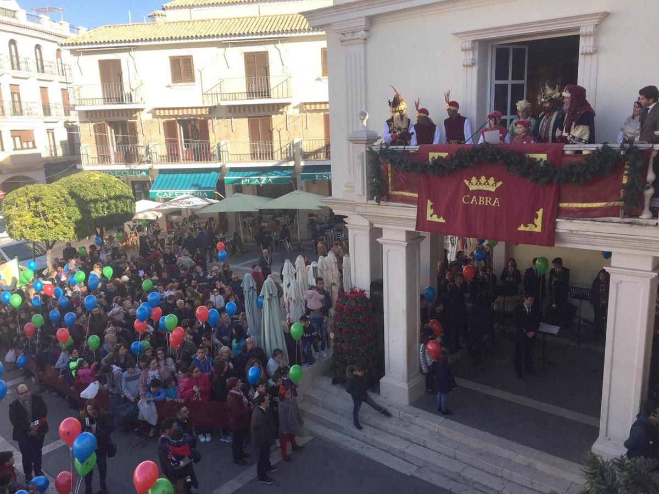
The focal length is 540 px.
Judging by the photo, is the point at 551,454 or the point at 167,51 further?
the point at 167,51

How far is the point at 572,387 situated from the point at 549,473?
263 cm

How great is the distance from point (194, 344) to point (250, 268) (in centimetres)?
1025

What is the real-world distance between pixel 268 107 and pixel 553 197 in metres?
20.9

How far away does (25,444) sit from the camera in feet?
27.9

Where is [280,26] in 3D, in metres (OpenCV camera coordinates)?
(-2.34, -10.49, 25.56)

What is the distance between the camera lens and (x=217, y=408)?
9609 millimetres

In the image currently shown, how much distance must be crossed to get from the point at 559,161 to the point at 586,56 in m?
2.19

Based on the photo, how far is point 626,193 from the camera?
6582mm

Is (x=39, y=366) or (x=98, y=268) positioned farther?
(x=98, y=268)

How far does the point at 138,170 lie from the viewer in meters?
27.8

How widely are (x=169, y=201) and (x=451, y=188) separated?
15.8m

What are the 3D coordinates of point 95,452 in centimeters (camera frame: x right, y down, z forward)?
(-359, 315, 825)

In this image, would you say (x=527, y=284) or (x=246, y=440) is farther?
(x=527, y=284)

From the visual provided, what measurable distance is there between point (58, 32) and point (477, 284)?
37417 mm

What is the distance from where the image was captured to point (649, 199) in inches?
257

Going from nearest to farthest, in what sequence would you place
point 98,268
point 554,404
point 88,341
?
point 554,404 → point 88,341 → point 98,268

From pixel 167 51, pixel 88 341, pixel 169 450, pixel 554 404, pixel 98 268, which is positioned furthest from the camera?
pixel 167 51

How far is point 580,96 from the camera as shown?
24.4 ft

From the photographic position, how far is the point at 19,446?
8.71m

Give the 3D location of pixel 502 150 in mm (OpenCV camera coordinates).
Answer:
(2420, -1346, 7504)

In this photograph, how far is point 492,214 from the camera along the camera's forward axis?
7938 millimetres

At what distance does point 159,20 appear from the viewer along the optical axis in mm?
29188
